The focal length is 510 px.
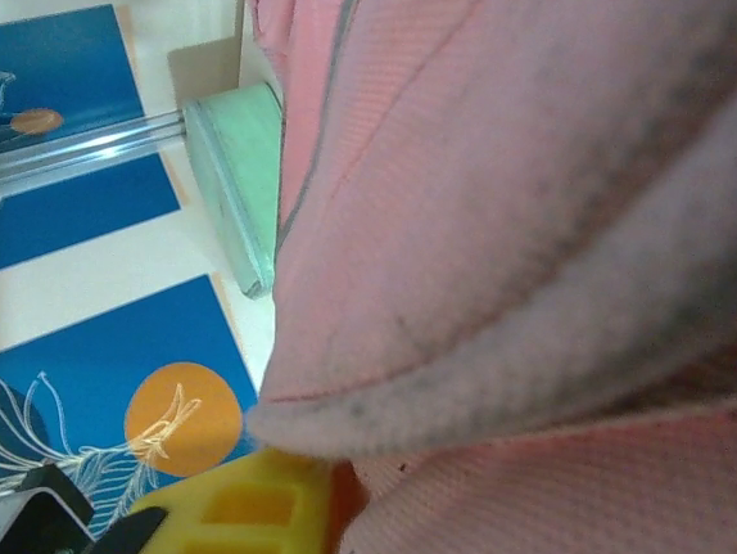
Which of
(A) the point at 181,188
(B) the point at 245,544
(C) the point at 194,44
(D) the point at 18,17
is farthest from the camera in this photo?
(A) the point at 181,188

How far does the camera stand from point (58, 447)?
67.4 cm

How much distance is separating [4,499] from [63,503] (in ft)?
0.05

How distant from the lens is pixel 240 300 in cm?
77.5

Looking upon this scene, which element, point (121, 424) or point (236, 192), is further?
point (121, 424)

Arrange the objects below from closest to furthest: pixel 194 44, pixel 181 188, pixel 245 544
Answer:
pixel 245 544 → pixel 194 44 → pixel 181 188

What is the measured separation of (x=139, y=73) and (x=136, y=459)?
0.52 m

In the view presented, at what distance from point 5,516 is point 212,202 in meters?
0.58

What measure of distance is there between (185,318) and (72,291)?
0.16m

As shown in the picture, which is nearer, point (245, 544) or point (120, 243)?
point (245, 544)

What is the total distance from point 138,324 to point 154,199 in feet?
0.63

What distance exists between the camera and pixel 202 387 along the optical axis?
2.426 ft

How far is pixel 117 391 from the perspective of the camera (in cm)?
70.7

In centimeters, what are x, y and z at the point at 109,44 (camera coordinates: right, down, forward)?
(-29.5, -26.5, 56.0)

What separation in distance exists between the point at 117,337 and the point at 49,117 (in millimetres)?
310

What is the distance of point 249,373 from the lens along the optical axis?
2.501 feet

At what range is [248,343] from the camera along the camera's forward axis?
768mm

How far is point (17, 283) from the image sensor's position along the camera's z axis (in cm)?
69.1

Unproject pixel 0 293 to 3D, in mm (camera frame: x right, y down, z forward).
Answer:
(-511, 23, 684)

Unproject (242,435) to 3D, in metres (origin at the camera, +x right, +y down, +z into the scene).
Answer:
(-0.188, 0.234, 0.744)

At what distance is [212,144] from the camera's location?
1.724 feet

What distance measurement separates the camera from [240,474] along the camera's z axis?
0.07 metres

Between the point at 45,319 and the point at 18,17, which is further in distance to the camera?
the point at 45,319
